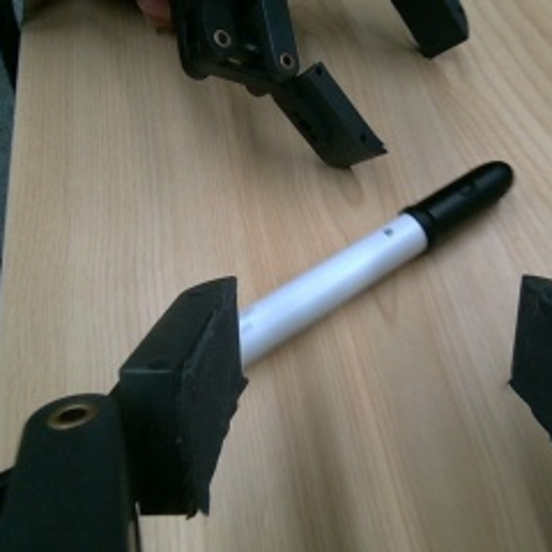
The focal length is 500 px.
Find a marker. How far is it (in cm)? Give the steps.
Pixel: (355, 270)
Opposite edges: (359, 239), (383, 276)
Size in the image = √((383 - 359)² + (276 - 239)²) = 44 px
Physical size ≈ 1.4 cm
Distance from the camera = focal length × physical size / size in the image = 500 × 1.4 / 44 = 15.9 cm
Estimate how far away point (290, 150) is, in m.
0.200
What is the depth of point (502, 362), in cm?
16.1
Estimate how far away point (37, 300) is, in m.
0.163
